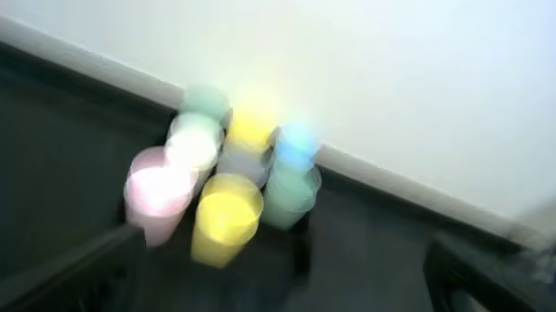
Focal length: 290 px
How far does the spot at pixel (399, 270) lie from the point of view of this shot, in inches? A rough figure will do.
approx. 21 in

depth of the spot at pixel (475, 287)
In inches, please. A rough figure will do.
approx. 3 in

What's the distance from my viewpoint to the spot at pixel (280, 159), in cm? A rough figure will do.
approx. 51 cm

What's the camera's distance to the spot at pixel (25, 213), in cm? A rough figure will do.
approx. 35 cm

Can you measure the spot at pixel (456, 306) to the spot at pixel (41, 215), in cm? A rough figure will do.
approx. 44 cm

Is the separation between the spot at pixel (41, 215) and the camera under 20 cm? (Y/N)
N

